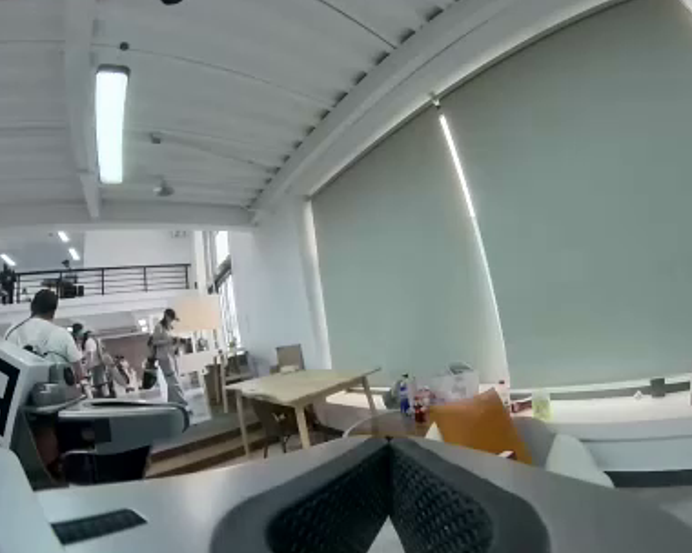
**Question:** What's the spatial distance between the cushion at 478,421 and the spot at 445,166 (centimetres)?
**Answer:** around 159.5cm

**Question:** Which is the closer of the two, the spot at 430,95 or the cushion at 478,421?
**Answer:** the cushion at 478,421

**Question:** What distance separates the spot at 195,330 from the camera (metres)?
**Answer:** around 4.448m

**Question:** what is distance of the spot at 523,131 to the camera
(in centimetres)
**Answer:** around 132.5cm

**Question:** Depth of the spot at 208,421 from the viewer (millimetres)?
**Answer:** around 3052mm

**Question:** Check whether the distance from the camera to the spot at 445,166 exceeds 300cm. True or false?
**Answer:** false

